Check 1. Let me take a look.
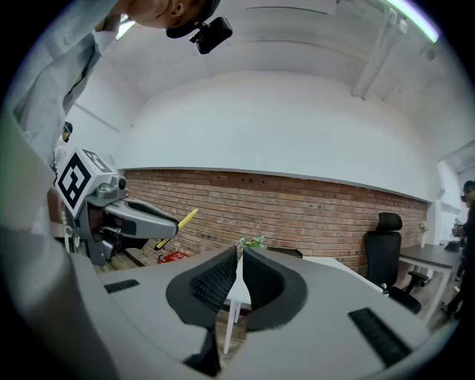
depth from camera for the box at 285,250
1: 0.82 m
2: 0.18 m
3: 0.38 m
1
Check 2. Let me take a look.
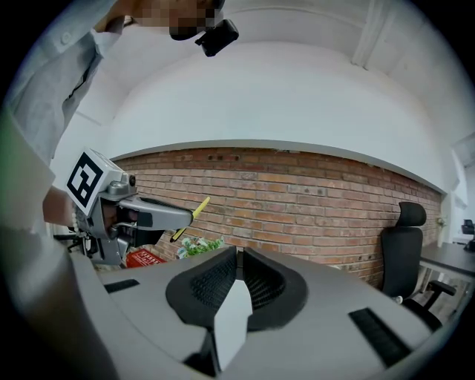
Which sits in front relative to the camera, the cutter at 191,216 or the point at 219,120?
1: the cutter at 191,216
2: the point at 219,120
1
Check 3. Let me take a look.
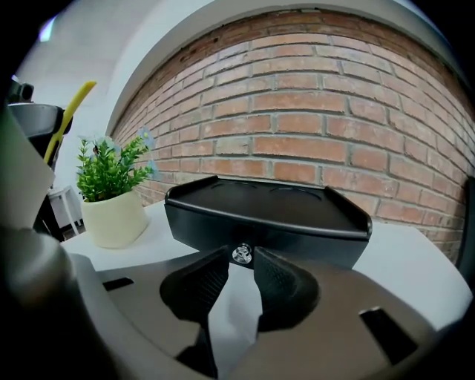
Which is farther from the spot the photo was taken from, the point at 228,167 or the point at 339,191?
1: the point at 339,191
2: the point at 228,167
2
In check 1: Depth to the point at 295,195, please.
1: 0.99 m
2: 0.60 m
1
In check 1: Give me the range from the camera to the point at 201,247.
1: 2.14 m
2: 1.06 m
2
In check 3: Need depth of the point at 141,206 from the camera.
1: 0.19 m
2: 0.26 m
1
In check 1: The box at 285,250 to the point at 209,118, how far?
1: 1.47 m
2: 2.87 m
1
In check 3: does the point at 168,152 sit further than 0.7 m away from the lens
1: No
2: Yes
1
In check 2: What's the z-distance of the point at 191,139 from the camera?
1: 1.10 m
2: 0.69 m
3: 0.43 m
2
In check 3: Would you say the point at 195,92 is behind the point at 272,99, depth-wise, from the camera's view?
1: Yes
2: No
1
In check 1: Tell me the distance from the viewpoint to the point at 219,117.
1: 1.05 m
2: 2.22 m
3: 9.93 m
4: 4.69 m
1
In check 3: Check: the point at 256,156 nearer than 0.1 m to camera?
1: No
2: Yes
1
